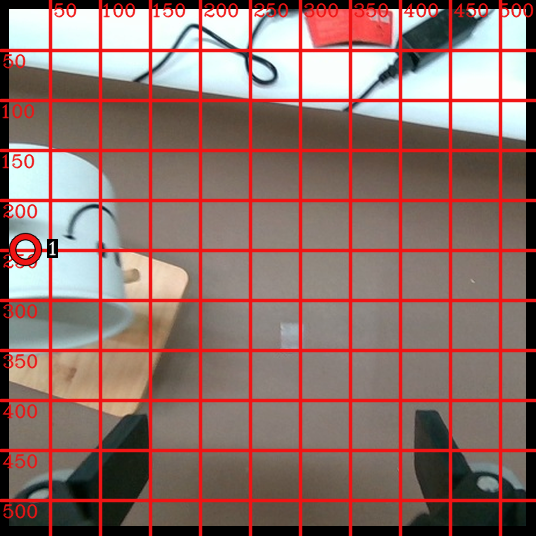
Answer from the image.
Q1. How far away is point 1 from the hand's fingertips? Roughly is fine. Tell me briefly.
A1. Distance is 14 centimeters.

